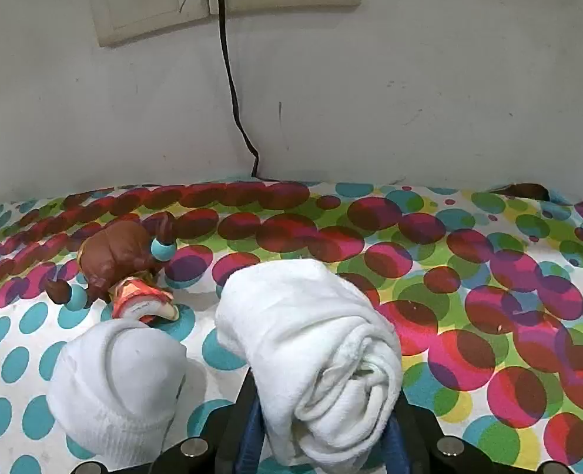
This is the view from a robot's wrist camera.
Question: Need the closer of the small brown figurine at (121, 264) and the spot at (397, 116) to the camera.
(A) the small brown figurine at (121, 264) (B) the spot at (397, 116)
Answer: A

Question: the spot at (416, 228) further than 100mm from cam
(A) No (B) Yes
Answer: B

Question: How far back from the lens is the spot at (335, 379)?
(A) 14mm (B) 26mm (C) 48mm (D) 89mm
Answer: D

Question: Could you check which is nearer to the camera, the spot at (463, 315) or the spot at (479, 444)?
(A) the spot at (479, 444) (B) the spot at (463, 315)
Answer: A

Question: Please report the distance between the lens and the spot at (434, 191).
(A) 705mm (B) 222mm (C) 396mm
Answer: B

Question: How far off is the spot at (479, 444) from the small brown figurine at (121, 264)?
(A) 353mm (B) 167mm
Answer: B

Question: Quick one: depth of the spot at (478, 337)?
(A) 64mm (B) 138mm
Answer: B

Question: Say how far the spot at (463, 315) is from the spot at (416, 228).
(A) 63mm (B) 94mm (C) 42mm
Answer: A

